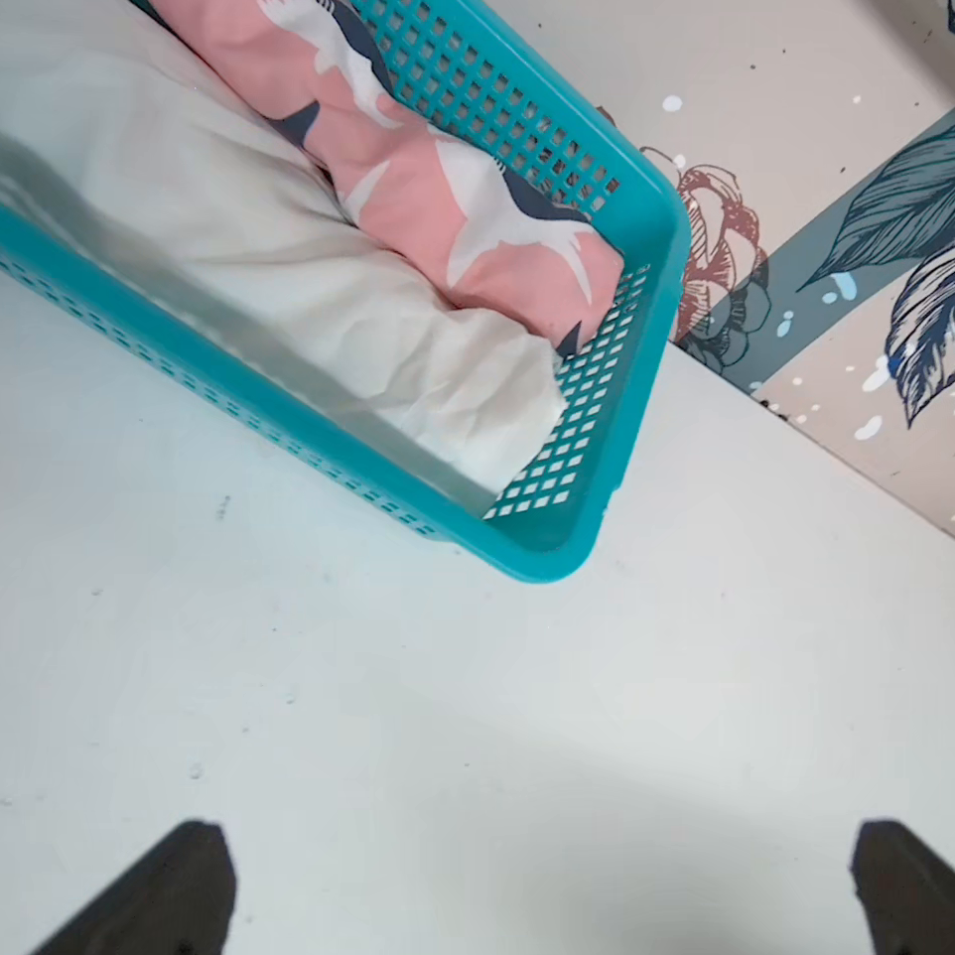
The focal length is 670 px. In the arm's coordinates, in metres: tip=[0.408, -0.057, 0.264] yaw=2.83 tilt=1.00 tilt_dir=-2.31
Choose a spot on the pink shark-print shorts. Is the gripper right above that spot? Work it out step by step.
Pink shark-print shorts: pixel (422, 159)
Spot straight below the gripper: (246, 803)
Error right in the image ≈ 0.026 m
Error up in the image ≈ 0.286 m
Image right, in the arm's axes = (cos(yaw), sin(yaw)) = (cos(2.83), sin(2.83)) = (-0.952, 0.307)
Image up, in the arm's axes = (-sin(yaw), cos(yaw)) = (-0.307, -0.952)
Move = error right * image right + error up * image up = 0.026 * (-0.952, 0.307) + 0.286 * (-0.307, -0.952) = (-0.113, -0.264) m
New position = tip + move = (0.408, -0.057) + (-0.113, -0.264) = (0.295, -0.321) m
Length of the move = sqrt((-0.113)^2 + (-0.264)^2) = 0.287 m
Lined up (within 0.02 m)? 0.287 >= 0.02, so no
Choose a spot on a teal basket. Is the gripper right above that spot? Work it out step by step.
Teal basket: pixel (636, 323)
Spot straight below the gripper: (246, 803)
Error right in the image ≈ 0.147 m
Error up in the image ≈ 0.224 m
Image right, in the arm's axes = (cos(yaw), sin(yaw)) = (cos(2.83), sin(2.83)) = (-0.952, 0.307)
Image up, in the arm's axes = (-sin(yaw), cos(yaw)) = (-0.307, -0.952)
Move = error right * image right + error up * image up = 0.147 * (-0.952, 0.307) + 0.224 * (-0.307, -0.952) = (-0.209, -0.168) m
New position = tip + move = (0.408, -0.057) + (-0.209, -0.168) = (0.199, -0.225) m
Length of the move = sqrt((-0.209)^2 + (-0.168)^2) = 0.268 m
Lined up (within 0.02 m)? 0.268 >= 0.02, so no
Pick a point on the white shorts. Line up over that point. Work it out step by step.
White shorts: pixel (186, 198)
Spot straight below the gripper: (246, 803)
Error right in the image ≈ -0.072 m
Error up in the image ≈ 0.230 m
Image right, in the arm's axes = (cos(yaw), sin(yaw)) = (cos(2.83), sin(2.83)) = (-0.952, 0.307)
Image up, in the arm's axes = (-sin(yaw), cos(yaw)) = (-0.307, -0.952)
Move = error right * image right + error up * image up = -0.072 * (-0.952, 0.307) + 0.230 * (-0.307, -0.952) = (-0.002, -0.241) m
New position = tip + move = (0.408, -0.057) + (-0.002, -0.241) = (0.406, -0.298) m
Length of the move = sqrt((-0.002)^2 + (-0.241)^2) = 0.241 m
Lined up before moving (within 0.02 m)? 0.241 >= 0.02, so no
